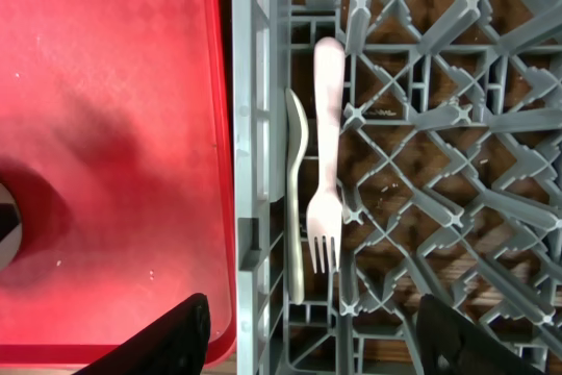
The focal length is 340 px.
Is the white fork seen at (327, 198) beyond where the jaws end up after a 6 cm advance along their pointing direction? Write 1 for yes and 0 for no.
Answer: 1
How far laterally do the gripper fingers have to travel to be aligned with the white fork (cm)?
Answer: Right: 0.9 cm
